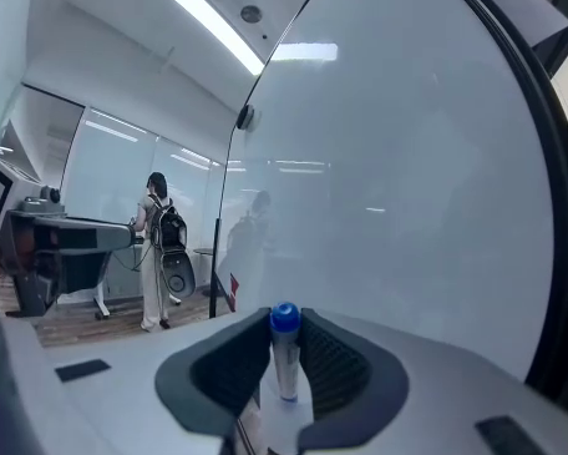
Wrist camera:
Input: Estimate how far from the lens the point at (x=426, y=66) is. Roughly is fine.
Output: 10 centimeters
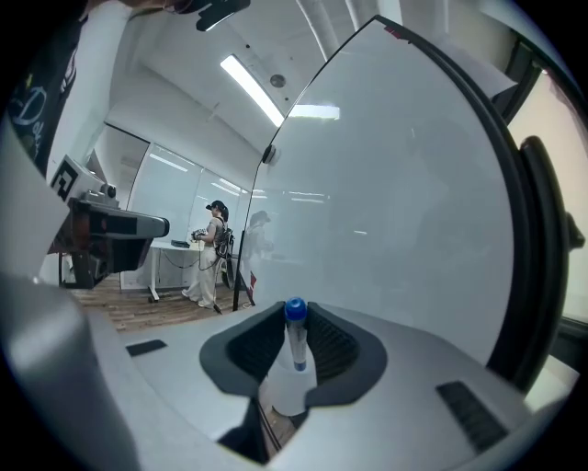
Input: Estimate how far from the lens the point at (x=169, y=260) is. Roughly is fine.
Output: 179 centimeters
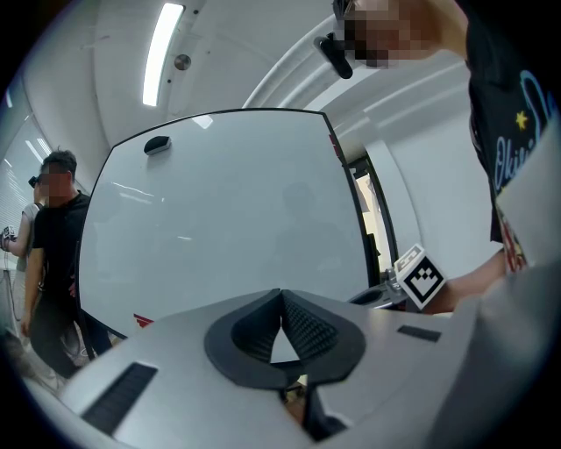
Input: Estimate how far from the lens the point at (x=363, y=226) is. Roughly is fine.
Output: 36 centimeters
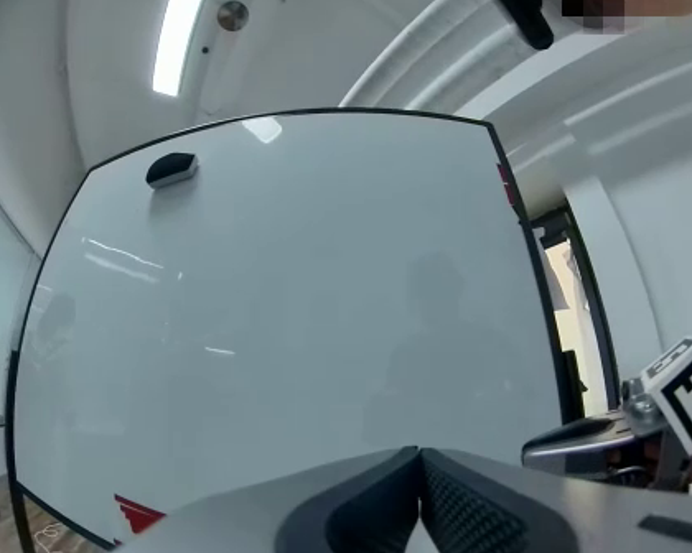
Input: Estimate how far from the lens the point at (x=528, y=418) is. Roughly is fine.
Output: 24 centimeters
